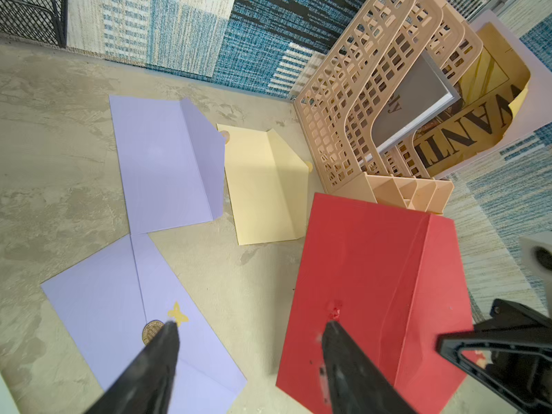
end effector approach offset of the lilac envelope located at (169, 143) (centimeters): 30.5
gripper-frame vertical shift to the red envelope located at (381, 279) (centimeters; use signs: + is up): -6.9
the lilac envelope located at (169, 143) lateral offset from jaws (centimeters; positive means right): -13.4
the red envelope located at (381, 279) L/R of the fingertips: right
